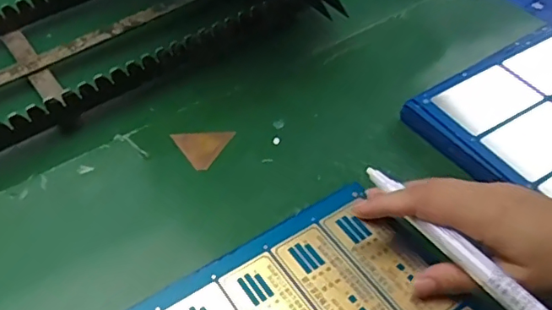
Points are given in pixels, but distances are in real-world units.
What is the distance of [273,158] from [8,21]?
306mm

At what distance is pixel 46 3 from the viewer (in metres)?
0.544

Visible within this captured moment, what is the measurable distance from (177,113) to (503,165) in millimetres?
271

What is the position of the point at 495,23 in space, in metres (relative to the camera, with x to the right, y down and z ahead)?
(0.232, -0.140, 0.588)

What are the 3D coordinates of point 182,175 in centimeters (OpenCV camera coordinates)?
(-7.7, 1.7, 44.1)

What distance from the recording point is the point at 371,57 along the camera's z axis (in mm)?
542

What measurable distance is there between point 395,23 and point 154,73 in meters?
0.258

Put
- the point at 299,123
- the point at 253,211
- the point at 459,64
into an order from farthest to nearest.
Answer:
1. the point at 459,64
2. the point at 299,123
3. the point at 253,211

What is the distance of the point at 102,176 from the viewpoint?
17.27 inches

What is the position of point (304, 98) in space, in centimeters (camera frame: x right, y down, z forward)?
(2.6, -5.2, 50.2)

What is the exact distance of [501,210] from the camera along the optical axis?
0.315 m

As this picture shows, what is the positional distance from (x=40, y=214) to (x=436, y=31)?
431 millimetres

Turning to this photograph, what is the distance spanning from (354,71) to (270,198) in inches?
6.68

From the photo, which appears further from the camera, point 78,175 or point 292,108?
point 292,108

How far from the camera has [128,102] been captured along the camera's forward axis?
0.490 meters

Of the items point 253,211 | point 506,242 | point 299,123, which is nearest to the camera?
point 506,242

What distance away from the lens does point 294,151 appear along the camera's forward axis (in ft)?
1.494

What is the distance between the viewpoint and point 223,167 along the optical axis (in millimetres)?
444

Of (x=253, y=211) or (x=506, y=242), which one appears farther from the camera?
(x=253, y=211)

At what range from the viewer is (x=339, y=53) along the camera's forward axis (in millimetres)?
538

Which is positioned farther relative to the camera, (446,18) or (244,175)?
(446,18)

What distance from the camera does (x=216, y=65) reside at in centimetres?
49.3

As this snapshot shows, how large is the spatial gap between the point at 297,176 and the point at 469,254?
15.8 centimetres
